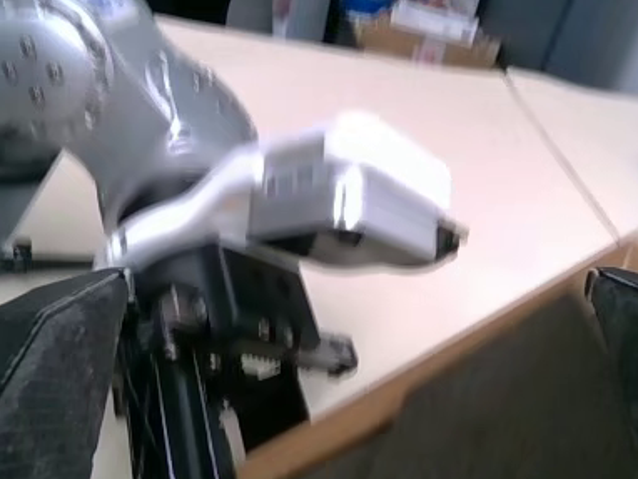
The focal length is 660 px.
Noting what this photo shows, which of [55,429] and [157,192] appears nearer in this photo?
[55,429]

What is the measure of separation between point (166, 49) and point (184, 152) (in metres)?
0.04

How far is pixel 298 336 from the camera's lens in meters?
0.19

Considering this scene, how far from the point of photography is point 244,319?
0.17 m

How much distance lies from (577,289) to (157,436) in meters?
0.10

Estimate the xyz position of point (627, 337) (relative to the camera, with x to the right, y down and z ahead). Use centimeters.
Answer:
(4.2, 1.3, 8.9)

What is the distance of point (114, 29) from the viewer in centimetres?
22.1

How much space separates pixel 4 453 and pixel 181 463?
0.09 metres

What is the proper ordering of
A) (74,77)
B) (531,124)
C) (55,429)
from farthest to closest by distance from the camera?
1. (531,124)
2. (74,77)
3. (55,429)

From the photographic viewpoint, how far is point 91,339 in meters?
0.09

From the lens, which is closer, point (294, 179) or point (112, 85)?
point (294, 179)

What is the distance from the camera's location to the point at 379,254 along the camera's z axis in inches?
6.62

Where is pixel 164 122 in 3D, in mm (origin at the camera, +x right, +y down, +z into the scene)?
(-53, -40, 223)

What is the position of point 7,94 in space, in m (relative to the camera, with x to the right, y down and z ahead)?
(-0.105, -0.049, 0.220)

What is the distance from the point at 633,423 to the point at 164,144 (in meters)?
0.17

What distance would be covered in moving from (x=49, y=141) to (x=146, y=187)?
0.142ft

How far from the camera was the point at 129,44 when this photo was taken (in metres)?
0.22

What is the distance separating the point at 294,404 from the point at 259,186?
68 mm

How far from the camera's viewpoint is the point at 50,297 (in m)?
0.08

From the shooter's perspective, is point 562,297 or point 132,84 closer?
point 562,297

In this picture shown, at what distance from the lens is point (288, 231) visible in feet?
0.52

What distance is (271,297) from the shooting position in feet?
0.60

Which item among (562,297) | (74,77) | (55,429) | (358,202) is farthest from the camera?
(74,77)
